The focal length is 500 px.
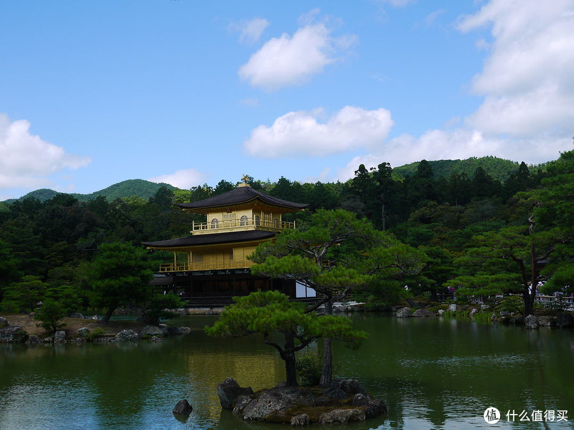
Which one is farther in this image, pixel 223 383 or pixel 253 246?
pixel 253 246

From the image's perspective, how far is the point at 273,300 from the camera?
10.2 m

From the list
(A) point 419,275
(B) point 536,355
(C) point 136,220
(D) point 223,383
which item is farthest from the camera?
(C) point 136,220

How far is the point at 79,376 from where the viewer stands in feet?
46.4

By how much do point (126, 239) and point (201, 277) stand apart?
61.7 feet

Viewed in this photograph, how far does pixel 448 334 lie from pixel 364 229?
12.3 metres

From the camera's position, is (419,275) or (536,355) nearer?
(536,355)

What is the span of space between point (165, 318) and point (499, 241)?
55.4 ft

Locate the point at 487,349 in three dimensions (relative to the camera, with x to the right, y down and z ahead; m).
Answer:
(6.74, 4.51, 16.78)

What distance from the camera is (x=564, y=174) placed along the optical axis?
755 inches

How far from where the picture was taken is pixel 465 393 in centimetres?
1101

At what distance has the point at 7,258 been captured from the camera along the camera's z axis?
104 feet

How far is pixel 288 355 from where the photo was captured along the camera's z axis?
10086 millimetres

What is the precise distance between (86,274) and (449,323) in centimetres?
2658

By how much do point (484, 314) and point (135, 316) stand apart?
2380 cm

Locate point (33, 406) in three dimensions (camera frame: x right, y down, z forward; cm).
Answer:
(-552, 417, 1086)

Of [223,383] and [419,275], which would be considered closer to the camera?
[223,383]

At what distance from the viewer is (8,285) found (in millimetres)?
31391

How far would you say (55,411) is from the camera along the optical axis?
1042cm

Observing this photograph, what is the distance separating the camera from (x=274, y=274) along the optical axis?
10.2 meters

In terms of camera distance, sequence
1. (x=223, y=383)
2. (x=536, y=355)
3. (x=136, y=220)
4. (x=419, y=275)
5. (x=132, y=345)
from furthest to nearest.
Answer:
(x=136, y=220)
(x=419, y=275)
(x=132, y=345)
(x=536, y=355)
(x=223, y=383)

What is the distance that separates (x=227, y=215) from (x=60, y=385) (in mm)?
26546

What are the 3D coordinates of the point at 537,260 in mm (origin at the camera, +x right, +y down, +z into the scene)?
(11078, 2032, 22078)
